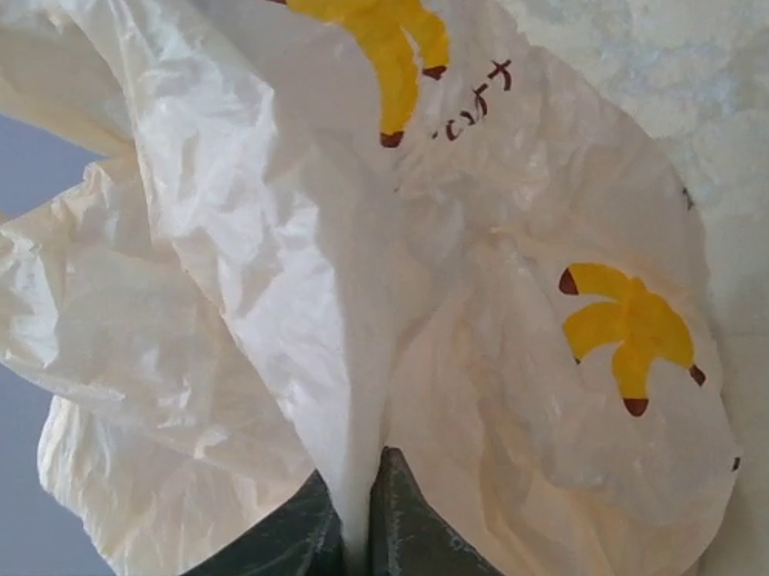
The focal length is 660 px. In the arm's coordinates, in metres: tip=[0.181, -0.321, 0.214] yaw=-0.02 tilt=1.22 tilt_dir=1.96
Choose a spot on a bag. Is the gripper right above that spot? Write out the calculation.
Bag: pixel (364, 257)
Going straight down, the gripper lands at: (517, 466)
Gap right in the image: about 0.029 m, ignoring height (the point only appears left of the landing spot because of the viewpoint)
Gap up in the image: about 0.035 m
Image right, in the arm's axes = (cos(yaw), sin(yaw)) = (cos(-0.02), sin(-0.02)) = (1.000, -0.020)
Image up, in the arm's axes = (-sin(yaw), cos(yaw)) = (0.020, 1.000)
Move = gap right * image right + gap up * image up = 0.029 * (1.000, -0.020) + 0.035 * (0.020, 1.000) = (0.030, 0.034) m
Goal = tip + move = (0.181, -0.321) + (0.030, 0.034) = (0.211, -0.287) m
Distance to move = sqrt(0.030^2 + 0.034^2) = 0.045 m
Lined up (within 0.02 m)? 0.045 >= 0.02, so no
